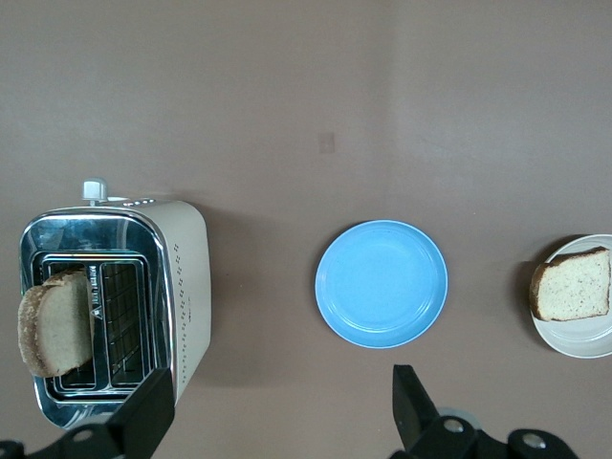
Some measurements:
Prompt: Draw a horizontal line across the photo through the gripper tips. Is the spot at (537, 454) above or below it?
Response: below

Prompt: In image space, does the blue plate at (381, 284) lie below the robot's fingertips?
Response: no

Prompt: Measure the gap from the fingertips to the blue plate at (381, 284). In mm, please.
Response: 420 mm

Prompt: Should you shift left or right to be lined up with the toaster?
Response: left

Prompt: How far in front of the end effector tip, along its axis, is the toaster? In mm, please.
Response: 211 mm

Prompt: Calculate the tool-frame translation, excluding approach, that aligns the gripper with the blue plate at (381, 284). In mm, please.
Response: right: 120 mm; down: 51 mm

